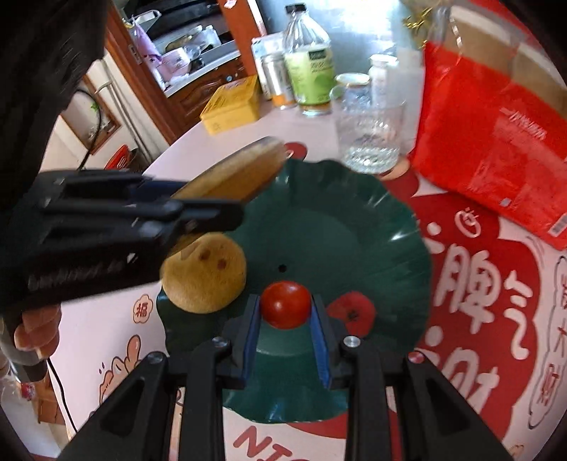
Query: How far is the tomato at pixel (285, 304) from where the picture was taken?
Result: Approx. 109 millimeters.
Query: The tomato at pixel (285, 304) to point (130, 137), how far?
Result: Approx. 1452 millimeters.
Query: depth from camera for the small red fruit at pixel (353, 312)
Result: Approx. 132 millimeters.
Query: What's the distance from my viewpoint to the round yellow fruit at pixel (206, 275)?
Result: Approx. 142 millimeters.
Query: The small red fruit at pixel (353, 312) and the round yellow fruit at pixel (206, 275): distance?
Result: Approx. 103 millimeters.
